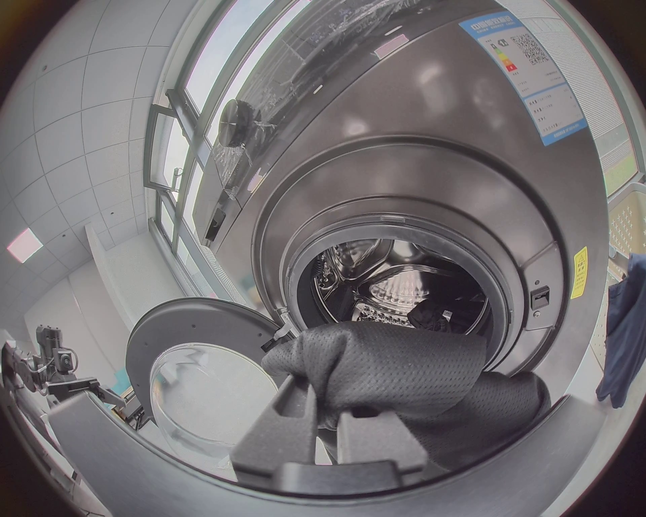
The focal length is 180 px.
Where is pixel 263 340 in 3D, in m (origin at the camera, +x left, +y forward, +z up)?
(0.112, 0.299, -0.155)

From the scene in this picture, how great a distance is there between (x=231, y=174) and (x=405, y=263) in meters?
0.44

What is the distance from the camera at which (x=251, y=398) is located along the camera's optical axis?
0.26 m

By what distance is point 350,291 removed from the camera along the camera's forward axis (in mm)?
575

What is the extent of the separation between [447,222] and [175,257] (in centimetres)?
419.6

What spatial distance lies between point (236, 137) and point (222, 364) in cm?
35.9

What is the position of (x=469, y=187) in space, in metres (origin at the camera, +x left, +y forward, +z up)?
(-0.111, 0.104, 0.054)

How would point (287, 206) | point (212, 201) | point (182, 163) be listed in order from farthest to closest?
point (182, 163)
point (212, 201)
point (287, 206)

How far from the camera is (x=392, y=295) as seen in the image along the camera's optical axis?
52.6cm

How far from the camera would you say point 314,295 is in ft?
1.12

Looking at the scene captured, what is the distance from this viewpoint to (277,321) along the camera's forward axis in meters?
0.35

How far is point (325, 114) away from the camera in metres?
0.12

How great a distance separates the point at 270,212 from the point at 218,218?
0.12 metres

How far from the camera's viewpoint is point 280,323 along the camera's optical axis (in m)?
0.35

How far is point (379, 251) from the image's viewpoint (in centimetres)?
47.2

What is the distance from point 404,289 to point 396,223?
421 mm

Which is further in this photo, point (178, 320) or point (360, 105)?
point (178, 320)

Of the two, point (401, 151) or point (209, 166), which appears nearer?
point (401, 151)

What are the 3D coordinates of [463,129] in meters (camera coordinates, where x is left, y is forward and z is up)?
(-0.097, 0.083, 0.089)

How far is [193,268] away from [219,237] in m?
3.14

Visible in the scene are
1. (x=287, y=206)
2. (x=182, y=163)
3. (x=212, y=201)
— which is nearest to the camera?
(x=287, y=206)

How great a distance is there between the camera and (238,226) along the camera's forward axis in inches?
10.03

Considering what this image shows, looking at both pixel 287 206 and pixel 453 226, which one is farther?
pixel 287 206
